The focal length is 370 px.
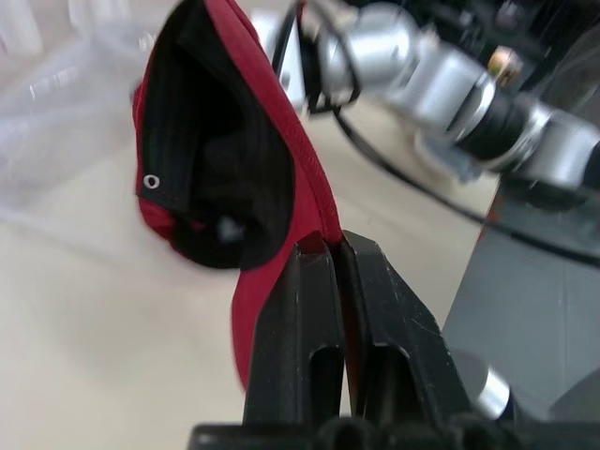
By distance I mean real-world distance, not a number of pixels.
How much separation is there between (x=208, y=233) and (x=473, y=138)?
231 millimetres

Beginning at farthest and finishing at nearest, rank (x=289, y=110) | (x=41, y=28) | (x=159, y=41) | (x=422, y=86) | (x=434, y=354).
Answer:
(x=41, y=28)
(x=422, y=86)
(x=159, y=41)
(x=289, y=110)
(x=434, y=354)

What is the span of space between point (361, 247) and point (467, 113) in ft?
0.87

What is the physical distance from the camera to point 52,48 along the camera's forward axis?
16.96 inches

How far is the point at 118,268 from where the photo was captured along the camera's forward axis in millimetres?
307

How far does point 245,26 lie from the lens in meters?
0.10

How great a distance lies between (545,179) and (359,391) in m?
0.34

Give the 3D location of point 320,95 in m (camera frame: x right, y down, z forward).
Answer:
(0.016, -0.099, 0.279)

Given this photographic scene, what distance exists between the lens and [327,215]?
0.281 feet

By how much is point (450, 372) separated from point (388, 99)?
0.907 ft

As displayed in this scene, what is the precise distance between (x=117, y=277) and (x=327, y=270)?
0.28 metres

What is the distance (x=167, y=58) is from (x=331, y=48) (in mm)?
115

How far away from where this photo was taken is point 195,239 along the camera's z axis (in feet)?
0.88

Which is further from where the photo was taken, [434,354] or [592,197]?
[592,197]

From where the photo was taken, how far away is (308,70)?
0.26m

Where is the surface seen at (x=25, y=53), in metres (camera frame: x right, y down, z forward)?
(-0.304, -0.192, 0.409)

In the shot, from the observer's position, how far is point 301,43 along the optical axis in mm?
252

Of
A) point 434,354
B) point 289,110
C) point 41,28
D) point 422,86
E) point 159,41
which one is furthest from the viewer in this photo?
point 41,28

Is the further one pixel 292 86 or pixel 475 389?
pixel 475 389

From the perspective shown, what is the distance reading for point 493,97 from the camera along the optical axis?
0.954 ft

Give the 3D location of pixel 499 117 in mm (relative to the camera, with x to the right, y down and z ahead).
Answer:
(164, -89, 299)

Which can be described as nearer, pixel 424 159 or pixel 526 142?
pixel 526 142

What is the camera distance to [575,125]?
1.014 ft
